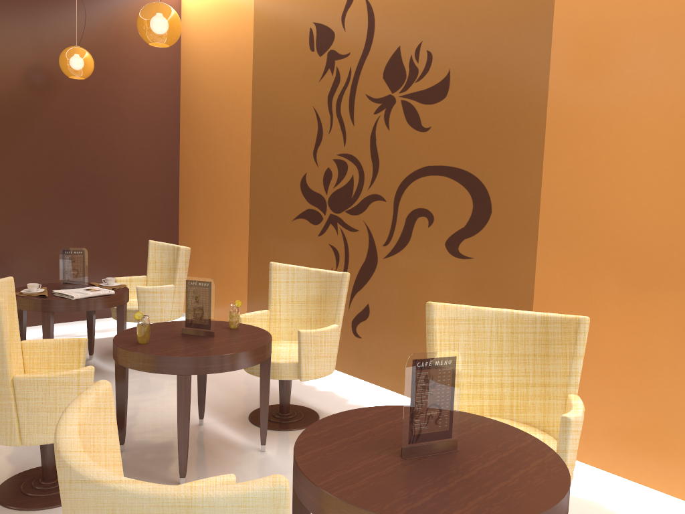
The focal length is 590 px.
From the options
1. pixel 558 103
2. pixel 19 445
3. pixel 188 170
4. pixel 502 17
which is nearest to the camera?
pixel 19 445

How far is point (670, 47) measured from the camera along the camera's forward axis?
285cm

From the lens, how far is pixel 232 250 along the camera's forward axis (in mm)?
5999

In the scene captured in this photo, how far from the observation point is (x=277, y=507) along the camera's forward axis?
0.99 meters

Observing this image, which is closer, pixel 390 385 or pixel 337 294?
pixel 337 294

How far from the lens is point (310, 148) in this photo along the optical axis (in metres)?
4.98

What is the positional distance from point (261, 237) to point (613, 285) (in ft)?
10.9

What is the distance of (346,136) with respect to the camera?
4.63 meters

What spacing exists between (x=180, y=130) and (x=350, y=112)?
2920 millimetres

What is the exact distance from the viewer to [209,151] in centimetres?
629

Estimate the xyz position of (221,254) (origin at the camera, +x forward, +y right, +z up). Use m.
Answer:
(6.18, -1.26, 0.02)

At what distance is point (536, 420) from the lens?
2.78 meters

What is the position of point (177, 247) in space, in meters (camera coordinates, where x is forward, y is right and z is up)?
(5.65, -1.57, 0.09)

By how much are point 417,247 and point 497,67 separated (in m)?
1.27

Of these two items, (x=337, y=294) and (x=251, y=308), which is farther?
(x=251, y=308)

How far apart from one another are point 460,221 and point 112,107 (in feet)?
13.9

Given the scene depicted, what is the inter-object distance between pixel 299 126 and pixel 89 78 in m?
2.53

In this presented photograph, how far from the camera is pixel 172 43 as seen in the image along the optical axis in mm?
4124

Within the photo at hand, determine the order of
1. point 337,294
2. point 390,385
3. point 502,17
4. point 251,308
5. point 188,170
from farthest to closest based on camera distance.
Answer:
point 188,170, point 251,308, point 390,385, point 337,294, point 502,17

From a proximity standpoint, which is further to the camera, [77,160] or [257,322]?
[77,160]

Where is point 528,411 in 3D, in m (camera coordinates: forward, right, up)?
(2.81, 0.88, -0.73)

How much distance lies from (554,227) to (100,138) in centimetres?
483

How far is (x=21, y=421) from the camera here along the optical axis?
102 inches
